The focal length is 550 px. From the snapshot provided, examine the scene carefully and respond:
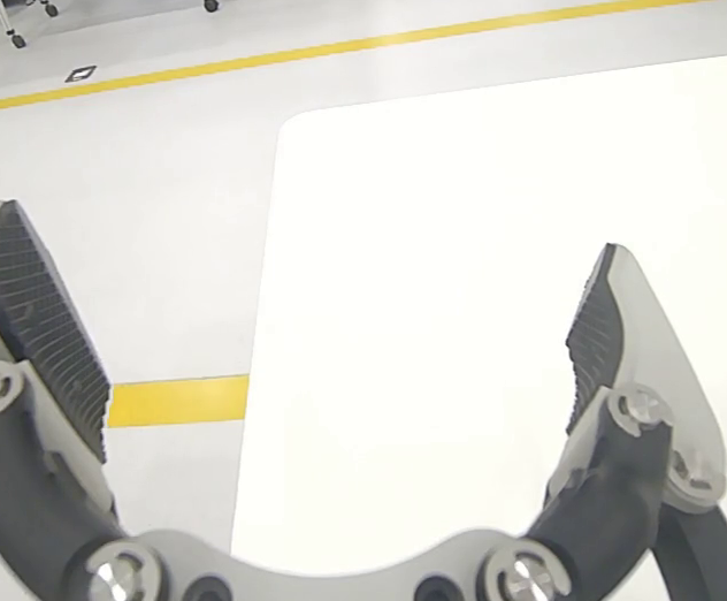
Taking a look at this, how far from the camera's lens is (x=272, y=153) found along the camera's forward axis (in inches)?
66.26

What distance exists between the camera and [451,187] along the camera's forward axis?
0.41 m

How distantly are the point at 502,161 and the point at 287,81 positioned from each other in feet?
5.65

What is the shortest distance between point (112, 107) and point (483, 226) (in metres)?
2.08

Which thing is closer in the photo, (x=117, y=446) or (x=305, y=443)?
(x=305, y=443)

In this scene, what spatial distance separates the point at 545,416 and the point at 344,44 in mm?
2065

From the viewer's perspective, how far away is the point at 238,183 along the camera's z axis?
1.62 metres

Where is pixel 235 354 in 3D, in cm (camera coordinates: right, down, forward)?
(-28.7, 11.8, 124.5)

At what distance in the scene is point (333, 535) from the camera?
283 millimetres

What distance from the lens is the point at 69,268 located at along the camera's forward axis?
1.50 metres

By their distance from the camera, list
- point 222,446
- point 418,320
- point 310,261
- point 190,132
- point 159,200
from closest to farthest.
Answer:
1. point 418,320
2. point 310,261
3. point 222,446
4. point 159,200
5. point 190,132

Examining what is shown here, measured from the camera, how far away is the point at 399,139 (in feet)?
1.48

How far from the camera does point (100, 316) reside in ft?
4.52

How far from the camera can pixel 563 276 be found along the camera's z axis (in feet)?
1.16

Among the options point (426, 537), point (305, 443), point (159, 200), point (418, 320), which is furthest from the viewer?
point (159, 200)

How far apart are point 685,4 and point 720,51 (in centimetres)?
36.8

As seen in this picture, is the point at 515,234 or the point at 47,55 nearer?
the point at 515,234

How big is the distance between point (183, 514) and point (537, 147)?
0.93m

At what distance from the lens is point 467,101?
1.549 feet

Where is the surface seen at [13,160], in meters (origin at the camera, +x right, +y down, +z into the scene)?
(-1.297, -0.507, 1.901)

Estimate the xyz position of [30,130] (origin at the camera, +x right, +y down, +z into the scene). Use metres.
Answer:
(-1.312, -0.658, 2.013)

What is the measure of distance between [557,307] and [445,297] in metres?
0.07

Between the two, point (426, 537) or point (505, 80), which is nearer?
point (426, 537)
